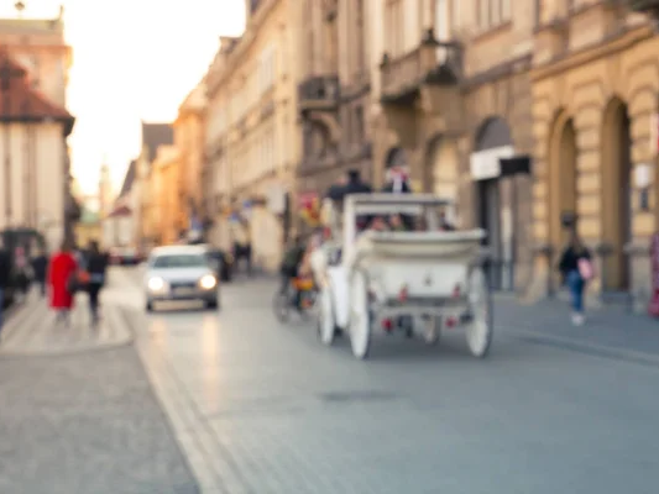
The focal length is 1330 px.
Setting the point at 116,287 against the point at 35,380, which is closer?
the point at 35,380

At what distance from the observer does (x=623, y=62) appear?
2328cm

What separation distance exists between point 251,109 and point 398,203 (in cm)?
5564

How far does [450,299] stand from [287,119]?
45.0 metres

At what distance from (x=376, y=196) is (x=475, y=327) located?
9.36 feet

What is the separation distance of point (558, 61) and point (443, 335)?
324 inches

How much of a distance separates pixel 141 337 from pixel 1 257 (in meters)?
2.79

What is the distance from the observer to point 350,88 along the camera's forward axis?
4547 cm

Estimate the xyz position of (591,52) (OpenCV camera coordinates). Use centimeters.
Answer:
(479, -356, 2429)

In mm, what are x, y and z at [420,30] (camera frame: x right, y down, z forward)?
(2468, -5853, 35818)

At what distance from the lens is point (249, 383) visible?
13.5 m

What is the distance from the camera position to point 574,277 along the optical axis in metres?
21.4

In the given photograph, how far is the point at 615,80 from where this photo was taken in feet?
77.8

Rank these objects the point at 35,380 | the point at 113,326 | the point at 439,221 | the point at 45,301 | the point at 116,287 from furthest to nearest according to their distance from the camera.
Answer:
1. the point at 116,287
2. the point at 45,301
3. the point at 113,326
4. the point at 439,221
5. the point at 35,380

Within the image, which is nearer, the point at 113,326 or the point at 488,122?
the point at 113,326

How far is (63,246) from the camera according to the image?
24.9 m

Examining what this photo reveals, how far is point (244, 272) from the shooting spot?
68.3 m

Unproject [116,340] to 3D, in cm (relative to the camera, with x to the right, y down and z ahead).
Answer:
(-328, 144, 2046)

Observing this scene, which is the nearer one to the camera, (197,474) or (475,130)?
(197,474)

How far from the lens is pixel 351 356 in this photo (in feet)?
54.5

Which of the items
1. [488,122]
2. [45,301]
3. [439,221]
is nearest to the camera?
[439,221]

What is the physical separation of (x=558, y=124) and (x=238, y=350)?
1139 cm

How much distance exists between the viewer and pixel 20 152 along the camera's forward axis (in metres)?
79.7
